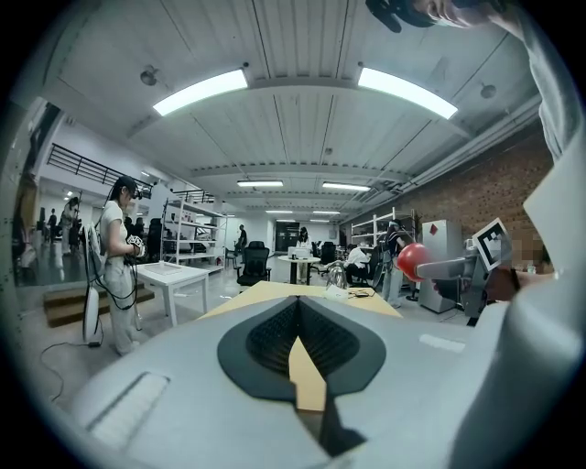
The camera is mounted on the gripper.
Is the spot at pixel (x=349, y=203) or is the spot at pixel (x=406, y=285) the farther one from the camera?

The spot at pixel (x=349, y=203)

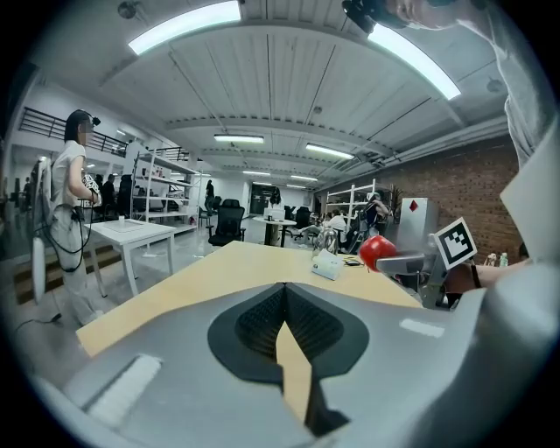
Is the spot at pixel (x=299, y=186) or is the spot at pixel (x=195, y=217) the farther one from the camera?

The spot at pixel (x=299, y=186)

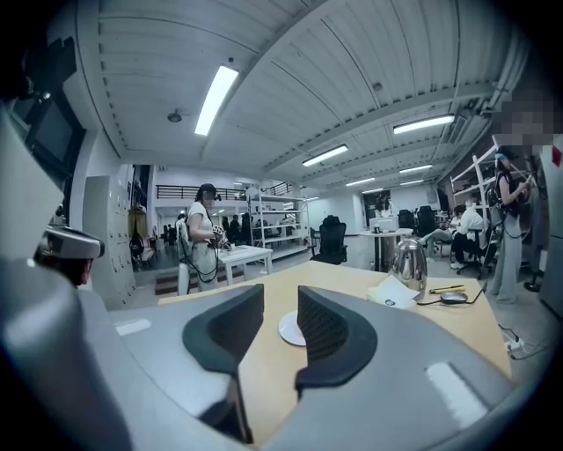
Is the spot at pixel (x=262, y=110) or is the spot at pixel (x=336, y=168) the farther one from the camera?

The spot at pixel (x=336, y=168)

